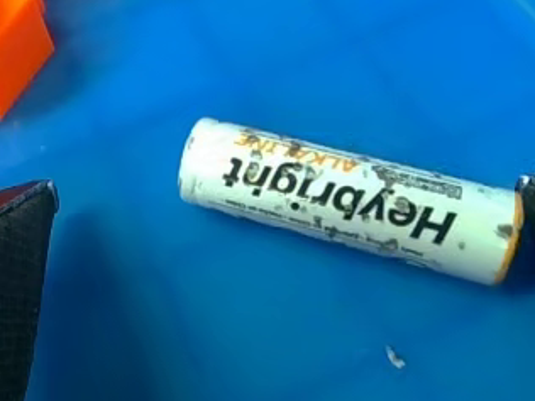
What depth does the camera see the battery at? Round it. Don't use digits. nine centimetres
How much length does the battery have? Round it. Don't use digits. five centimetres
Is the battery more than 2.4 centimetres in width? nope
